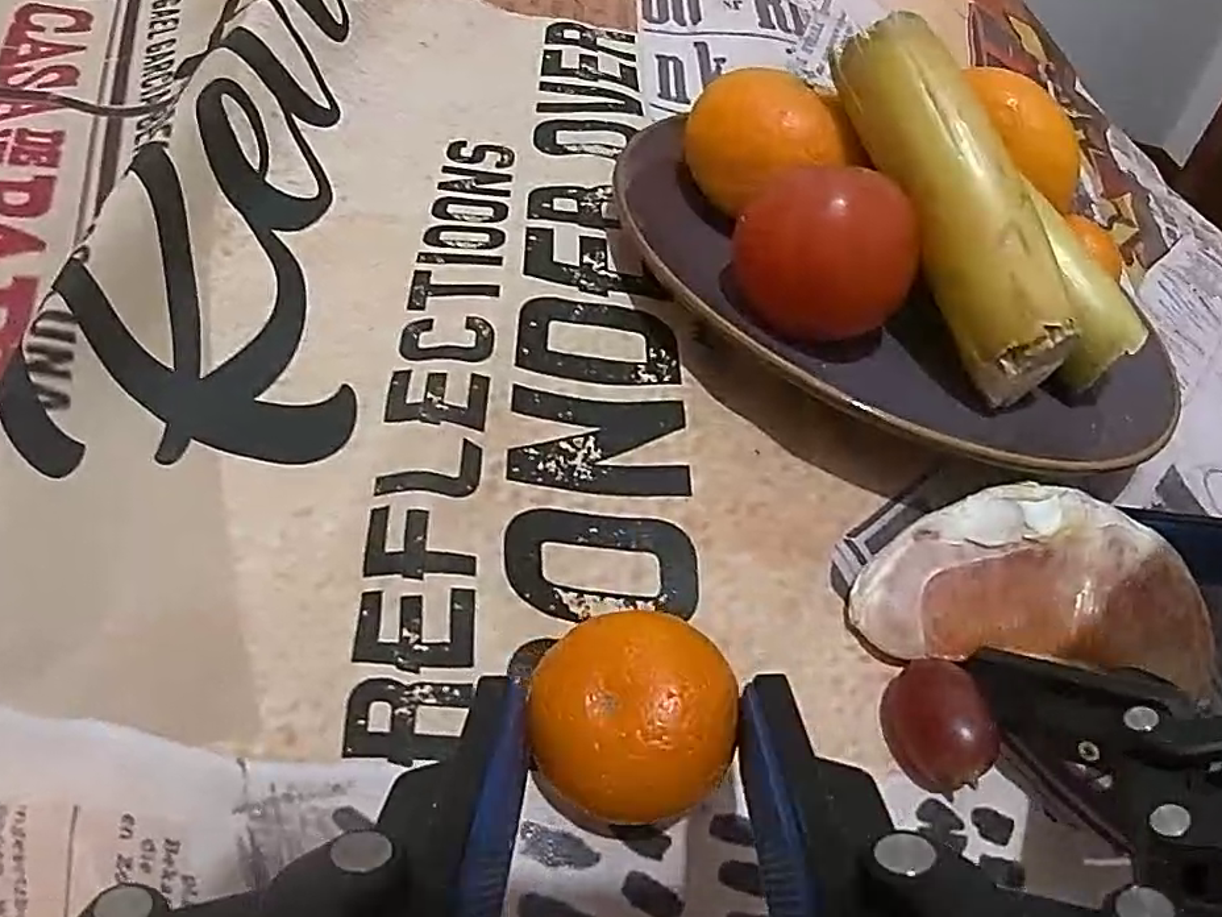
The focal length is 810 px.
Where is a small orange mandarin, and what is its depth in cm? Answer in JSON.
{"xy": [634, 716], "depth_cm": 11.4}
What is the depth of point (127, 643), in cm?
13.1
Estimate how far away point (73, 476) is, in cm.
14.1
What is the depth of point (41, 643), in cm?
12.0
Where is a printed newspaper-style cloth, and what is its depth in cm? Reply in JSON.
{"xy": [177, 384], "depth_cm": 16.9}
